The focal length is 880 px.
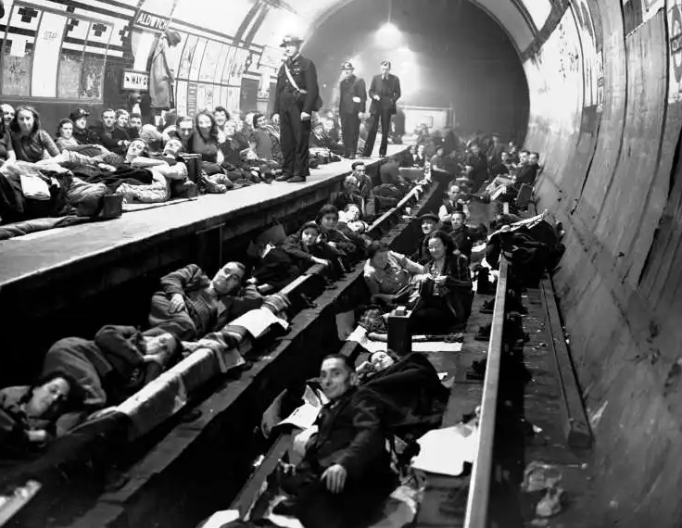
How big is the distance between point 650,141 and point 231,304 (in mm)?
4166

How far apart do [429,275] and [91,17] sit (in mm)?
7731

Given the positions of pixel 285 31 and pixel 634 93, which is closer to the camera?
pixel 634 93

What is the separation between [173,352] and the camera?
274 inches

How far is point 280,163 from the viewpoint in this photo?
54.3 feet

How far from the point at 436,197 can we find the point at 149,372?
16.6m

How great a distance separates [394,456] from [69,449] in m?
2.02

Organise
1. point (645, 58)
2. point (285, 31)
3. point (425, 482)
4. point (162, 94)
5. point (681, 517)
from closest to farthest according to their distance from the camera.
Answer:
1. point (681, 517)
2. point (425, 482)
3. point (645, 58)
4. point (162, 94)
5. point (285, 31)

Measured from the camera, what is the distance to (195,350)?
7.20m

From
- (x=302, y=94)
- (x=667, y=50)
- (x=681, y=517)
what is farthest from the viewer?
(x=302, y=94)

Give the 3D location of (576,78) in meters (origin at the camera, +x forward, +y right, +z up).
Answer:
(15.18, 4.10, 3.23)

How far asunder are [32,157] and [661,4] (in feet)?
23.1

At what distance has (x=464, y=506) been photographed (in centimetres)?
464

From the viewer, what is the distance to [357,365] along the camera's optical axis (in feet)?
28.7

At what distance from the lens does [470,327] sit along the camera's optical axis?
869 cm

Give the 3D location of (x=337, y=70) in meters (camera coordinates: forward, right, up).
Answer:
(30.93, -0.11, 6.83)

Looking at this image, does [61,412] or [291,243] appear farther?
[291,243]

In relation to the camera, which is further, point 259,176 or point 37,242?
point 259,176

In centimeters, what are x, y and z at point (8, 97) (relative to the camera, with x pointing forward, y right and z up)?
(1228, -465, 233)

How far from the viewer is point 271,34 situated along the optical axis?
24.4 metres

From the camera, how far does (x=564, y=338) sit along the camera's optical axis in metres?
7.53

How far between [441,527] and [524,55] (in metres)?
25.2

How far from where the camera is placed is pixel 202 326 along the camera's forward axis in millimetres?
7990
